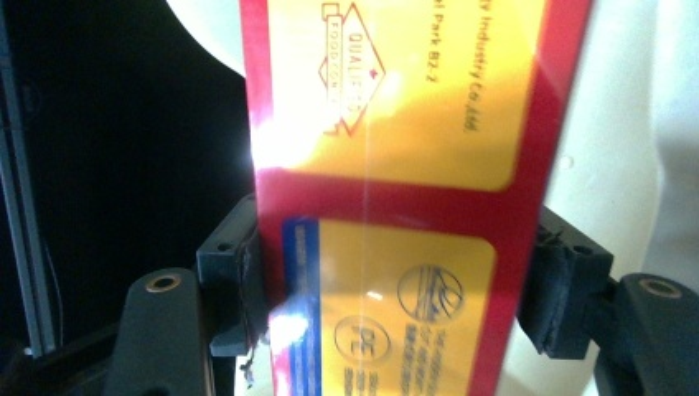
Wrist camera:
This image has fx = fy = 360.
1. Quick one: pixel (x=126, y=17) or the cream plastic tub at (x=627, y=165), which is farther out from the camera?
That's pixel (x=126, y=17).
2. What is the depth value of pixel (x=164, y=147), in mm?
826 mm.
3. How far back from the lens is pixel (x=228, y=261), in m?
0.074 m or so.
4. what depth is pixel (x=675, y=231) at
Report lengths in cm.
Somewhere near 16.5 cm.
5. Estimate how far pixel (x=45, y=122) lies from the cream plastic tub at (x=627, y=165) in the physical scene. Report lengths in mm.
Close to 861 mm.
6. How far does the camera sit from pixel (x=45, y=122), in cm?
Looks like 66.0 cm.
